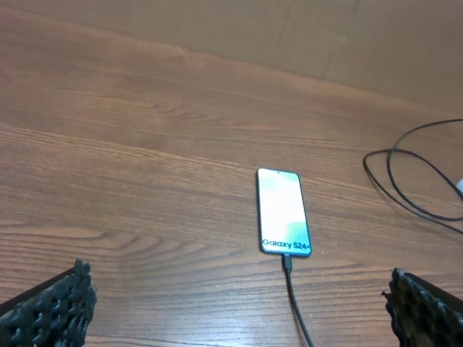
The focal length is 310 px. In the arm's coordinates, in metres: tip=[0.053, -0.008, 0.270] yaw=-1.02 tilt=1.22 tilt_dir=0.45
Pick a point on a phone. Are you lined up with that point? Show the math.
Phone: pixel (283, 221)
Where the gripper would land if lowered straight down: below the image
Error right in the image ~ 0.137 m
Error up in the image ~ 0.230 m
Image right, in the arm's axes = (cos(yaw), sin(yaw)) = (cos(-1.02), sin(-1.02)) = (0.523, -0.852)
Image up, in the arm's axes = (-sin(yaw), cos(yaw)) = (0.852, 0.523)
Move = error right * image right + error up * image up = 0.137 * (0.523, -0.852) + 0.230 * (0.852, 0.523) = (0.268, 0.004) m
Goal = tip + move = (0.053, -0.008) + (0.268, 0.004) = (0.321, -0.004) m
Distance to move = sqrt(0.268**2 + 0.004**2) = 0.268 m
Lined up (within 0.02 m)? 0.268 >= 0.02, so no
